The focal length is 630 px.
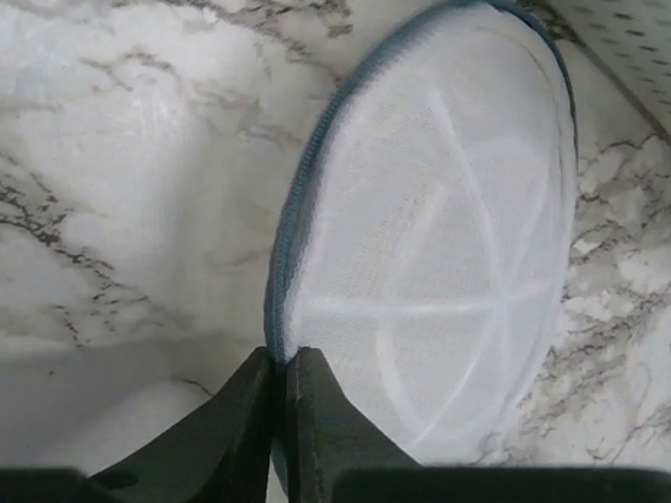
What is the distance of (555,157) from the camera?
0.224 m

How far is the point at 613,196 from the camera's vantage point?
0.283 meters

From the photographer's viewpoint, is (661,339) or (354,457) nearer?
(354,457)

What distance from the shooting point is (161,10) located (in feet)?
0.438

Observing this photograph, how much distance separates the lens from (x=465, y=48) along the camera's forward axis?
0.187 metres

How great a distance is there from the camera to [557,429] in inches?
11.32

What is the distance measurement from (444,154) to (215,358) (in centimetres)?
8.9

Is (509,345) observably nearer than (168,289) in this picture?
No

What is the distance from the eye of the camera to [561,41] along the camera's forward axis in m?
0.233

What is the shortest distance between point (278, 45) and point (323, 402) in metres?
0.091

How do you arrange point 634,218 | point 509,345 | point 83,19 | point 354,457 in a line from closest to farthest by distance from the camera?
1. point 354,457
2. point 83,19
3. point 509,345
4. point 634,218

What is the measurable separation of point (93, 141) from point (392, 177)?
0.270ft

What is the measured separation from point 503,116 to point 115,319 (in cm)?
13.4

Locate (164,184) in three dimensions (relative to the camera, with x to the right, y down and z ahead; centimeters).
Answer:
(-3.9, -1.5, 14.0)

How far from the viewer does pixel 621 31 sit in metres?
0.202

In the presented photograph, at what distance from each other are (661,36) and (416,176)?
0.084 meters

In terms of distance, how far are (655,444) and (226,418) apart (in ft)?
1.182

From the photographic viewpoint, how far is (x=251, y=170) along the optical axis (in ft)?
0.509

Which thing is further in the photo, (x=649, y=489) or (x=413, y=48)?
(x=413, y=48)

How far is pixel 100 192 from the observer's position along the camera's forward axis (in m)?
0.131

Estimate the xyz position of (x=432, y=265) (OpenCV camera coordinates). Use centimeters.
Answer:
(2.9, 0.5, 19.4)

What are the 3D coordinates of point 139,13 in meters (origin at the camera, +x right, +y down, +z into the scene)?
(-0.041, -0.049, 0.131)

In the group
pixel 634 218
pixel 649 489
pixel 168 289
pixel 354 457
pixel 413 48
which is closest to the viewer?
pixel 649 489
